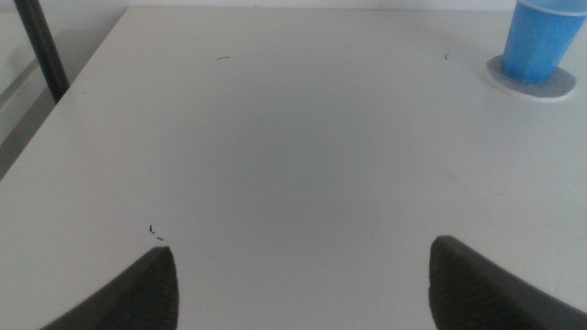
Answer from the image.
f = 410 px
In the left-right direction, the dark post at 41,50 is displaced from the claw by 8.9 inches to the left.
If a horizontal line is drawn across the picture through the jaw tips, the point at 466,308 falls below it.
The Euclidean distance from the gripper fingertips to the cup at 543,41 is 15.1 inches.
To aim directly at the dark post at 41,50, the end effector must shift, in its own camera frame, up.
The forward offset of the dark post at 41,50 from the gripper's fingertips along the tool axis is 11.1 inches.
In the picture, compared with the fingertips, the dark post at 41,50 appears higher.
